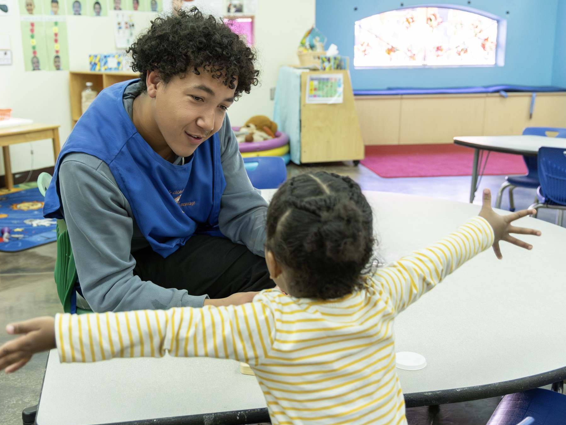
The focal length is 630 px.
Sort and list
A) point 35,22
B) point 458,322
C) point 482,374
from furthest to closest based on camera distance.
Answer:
point 35,22 → point 458,322 → point 482,374

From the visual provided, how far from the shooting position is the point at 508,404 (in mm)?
1500

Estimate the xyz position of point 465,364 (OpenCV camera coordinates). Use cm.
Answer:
(34, 28, 120)

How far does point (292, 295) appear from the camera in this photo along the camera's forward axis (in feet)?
3.19

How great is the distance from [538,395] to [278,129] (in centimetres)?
565

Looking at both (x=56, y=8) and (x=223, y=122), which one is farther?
(x=56, y=8)

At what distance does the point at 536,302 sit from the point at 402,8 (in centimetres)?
738

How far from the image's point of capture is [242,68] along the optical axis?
141cm

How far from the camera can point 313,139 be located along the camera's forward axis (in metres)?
6.32

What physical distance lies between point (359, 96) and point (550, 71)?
280cm

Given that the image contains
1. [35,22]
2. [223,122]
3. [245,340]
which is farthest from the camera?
[35,22]

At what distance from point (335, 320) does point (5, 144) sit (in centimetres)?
413

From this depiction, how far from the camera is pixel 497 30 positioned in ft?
28.3

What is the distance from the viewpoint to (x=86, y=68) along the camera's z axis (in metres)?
5.72

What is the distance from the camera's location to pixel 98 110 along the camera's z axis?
145 cm

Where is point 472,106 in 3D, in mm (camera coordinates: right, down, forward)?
(2320, -1299, 7988)

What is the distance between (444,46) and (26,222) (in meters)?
6.22

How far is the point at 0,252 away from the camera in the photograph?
148 inches

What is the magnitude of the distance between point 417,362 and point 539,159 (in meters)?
2.65

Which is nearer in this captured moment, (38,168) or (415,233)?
(415,233)

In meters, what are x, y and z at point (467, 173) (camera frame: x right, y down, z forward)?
(1.76, -0.37, 6.19)

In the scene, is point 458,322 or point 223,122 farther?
point 223,122

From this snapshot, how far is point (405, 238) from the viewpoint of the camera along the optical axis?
1.95 meters
